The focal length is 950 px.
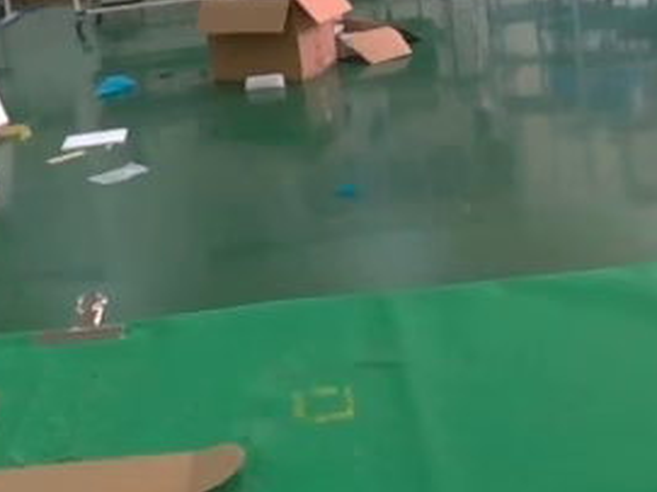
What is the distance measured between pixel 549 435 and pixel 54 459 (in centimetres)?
30.6

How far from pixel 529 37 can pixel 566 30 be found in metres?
0.248

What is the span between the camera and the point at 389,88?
429.8 cm

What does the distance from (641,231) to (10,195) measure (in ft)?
7.121

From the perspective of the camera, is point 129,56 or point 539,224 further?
point 129,56

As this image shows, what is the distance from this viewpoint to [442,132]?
366.6cm

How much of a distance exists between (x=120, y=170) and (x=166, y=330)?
294.0 centimetres

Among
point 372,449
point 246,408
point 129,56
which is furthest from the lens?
point 129,56

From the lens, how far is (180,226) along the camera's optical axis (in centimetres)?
304.8

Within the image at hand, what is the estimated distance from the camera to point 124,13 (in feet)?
21.645

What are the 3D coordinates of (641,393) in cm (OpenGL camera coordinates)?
(19.4, -9.1, -61.2)

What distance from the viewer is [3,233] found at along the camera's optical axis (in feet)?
10.182

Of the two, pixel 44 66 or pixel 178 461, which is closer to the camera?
pixel 178 461

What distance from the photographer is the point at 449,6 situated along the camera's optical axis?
578.8 cm

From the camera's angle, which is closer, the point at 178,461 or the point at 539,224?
the point at 178,461

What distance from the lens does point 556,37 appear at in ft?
16.072

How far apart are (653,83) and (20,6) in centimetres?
500.1

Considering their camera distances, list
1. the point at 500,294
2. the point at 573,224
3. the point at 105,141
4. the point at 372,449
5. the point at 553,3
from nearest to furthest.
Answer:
the point at 372,449 → the point at 500,294 → the point at 573,224 → the point at 105,141 → the point at 553,3

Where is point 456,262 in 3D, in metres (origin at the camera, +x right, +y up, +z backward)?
(0.351, -0.042, -2.655)

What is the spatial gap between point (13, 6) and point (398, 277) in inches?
219.21

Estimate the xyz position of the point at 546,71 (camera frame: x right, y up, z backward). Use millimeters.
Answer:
(995, 801, -4337)

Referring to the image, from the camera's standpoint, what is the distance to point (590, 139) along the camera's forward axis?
347.2 centimetres

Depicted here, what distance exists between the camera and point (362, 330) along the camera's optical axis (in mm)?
721
